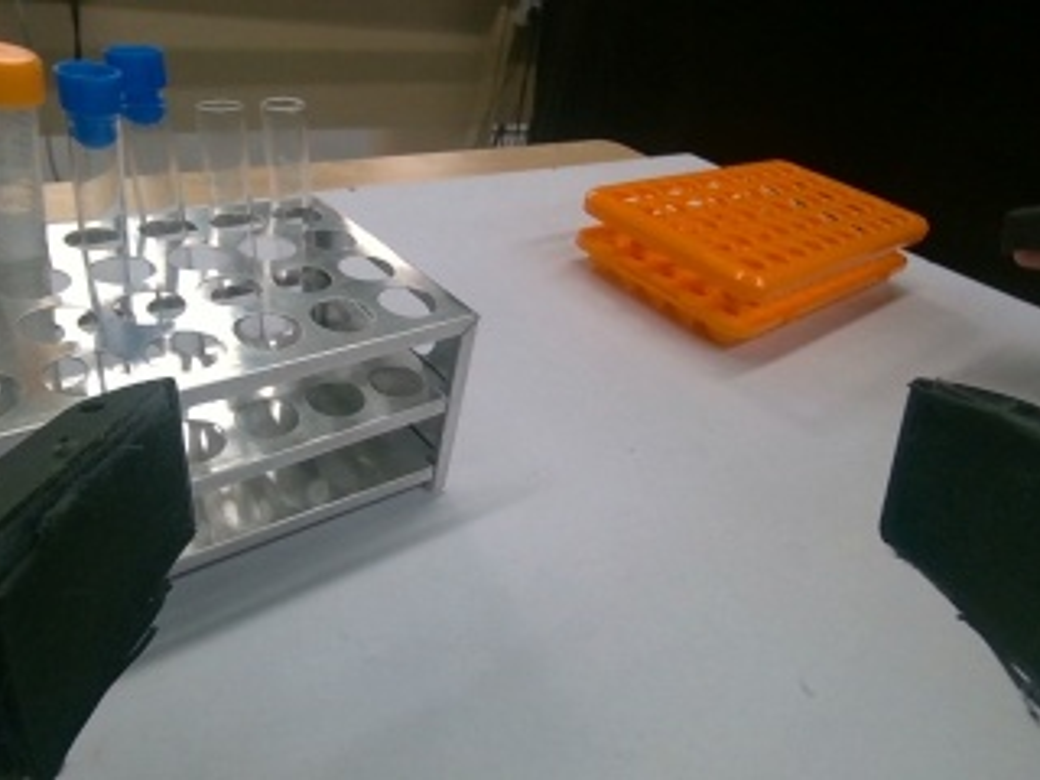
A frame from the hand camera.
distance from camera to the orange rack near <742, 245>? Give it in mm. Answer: 393 millimeters
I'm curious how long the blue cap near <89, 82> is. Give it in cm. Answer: 2.1 centimeters
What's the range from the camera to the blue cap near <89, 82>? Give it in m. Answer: 0.186 meters
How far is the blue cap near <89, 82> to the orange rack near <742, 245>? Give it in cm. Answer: 32.9 centimeters
